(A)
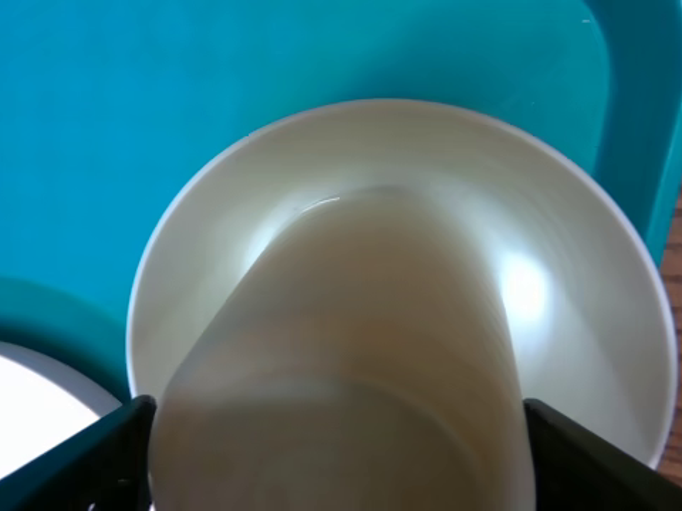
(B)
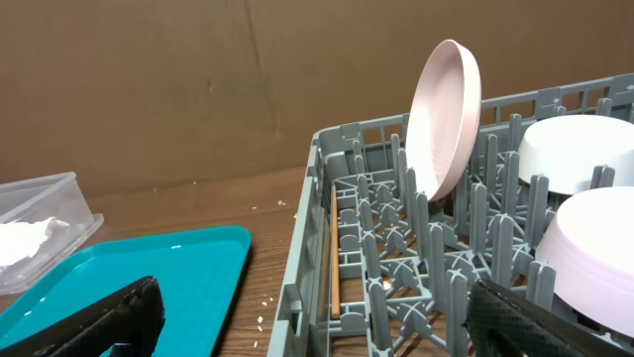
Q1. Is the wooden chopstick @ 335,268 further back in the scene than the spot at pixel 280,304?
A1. Yes.

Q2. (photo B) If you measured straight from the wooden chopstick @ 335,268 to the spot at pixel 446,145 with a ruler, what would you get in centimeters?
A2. About 19 cm.

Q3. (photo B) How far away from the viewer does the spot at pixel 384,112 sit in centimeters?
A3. About 59 cm.

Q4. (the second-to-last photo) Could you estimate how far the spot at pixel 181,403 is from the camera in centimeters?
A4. About 7 cm.

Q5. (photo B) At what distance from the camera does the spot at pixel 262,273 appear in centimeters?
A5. About 39 cm.

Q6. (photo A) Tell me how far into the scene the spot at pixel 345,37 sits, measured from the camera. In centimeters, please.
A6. About 13 cm.

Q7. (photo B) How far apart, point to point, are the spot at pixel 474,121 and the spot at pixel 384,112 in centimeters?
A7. About 32 cm.

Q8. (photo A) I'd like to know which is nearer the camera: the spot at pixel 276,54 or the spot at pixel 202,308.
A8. The spot at pixel 202,308.

